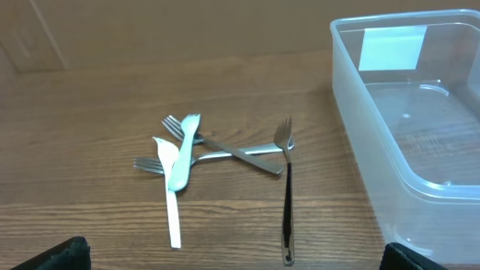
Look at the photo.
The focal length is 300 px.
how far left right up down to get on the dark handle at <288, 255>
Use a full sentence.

The offset is 4.4 cm to the right and 12.5 cm down.

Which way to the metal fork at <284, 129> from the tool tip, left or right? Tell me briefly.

Right, judging by the image.

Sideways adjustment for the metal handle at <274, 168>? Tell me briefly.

That's 4.2 cm to the right.

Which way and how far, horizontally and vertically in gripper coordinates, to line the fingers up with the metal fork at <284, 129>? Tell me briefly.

You'd move 6.2 cm to the right and 8.1 cm down.

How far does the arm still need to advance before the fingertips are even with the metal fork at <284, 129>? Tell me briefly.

29.6 cm in the pointing direction.

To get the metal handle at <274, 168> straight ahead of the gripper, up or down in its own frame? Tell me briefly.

Shift down.

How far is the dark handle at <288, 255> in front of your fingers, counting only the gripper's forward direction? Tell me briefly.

The dark handle at <288, 255> is 11.9 cm ahead.

